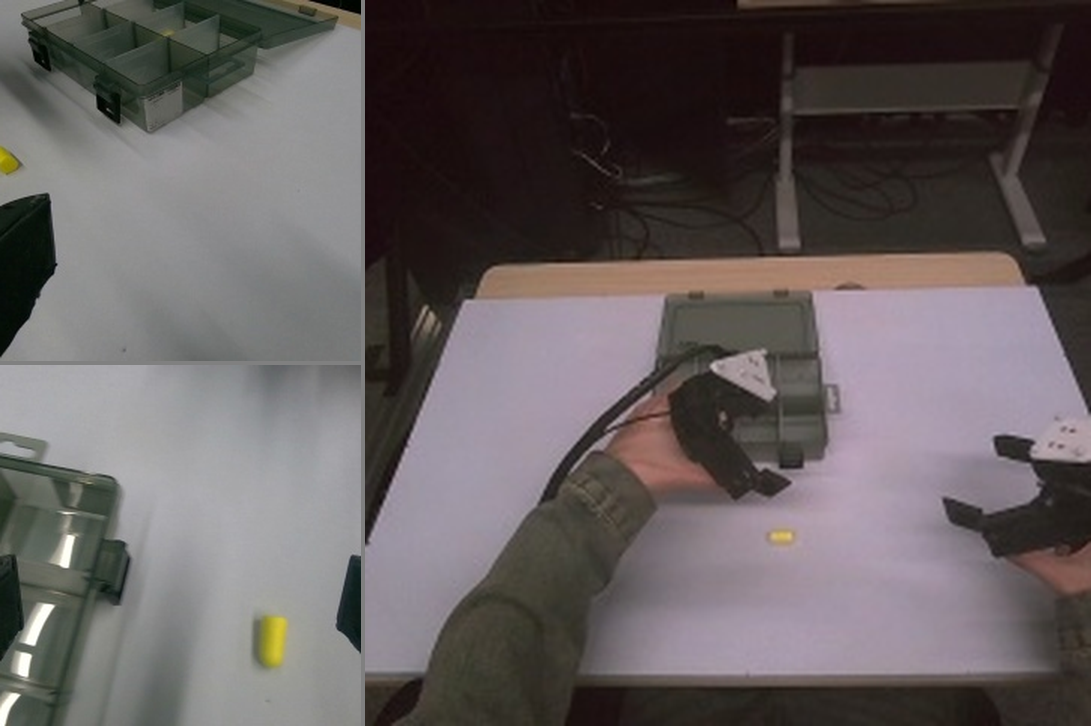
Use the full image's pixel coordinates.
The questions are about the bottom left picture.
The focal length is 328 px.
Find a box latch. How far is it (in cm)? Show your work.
Location: (112, 569)
Edge pixels: (107, 592), (118, 541)
Apparent size = √((118 − 107)² + (592 − 541)²) = 52 px
Physical size ≈ 2.4 cm
Distance = focal length × physical size ÷ apparent size = 328 × 2.4 ÷ 52 = 15.1 cm
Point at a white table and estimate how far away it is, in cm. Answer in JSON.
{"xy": [283, 456], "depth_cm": 22.2}
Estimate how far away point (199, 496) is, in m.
0.21
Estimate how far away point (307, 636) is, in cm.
17.6
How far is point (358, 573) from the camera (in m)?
0.08
